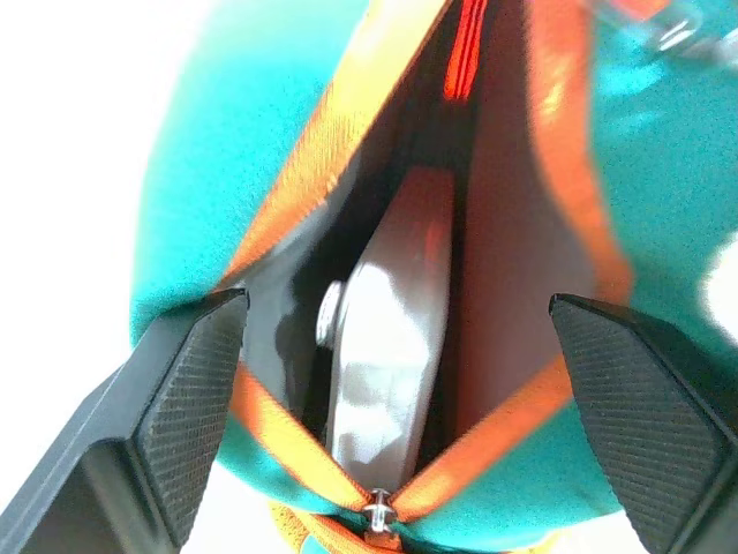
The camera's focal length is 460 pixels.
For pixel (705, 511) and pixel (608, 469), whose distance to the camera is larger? Pixel (608, 469).
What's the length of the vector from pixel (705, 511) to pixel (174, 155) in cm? Roughly 9.7 centimeters.
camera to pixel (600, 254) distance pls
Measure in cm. Roughly 9.4 centimeters.
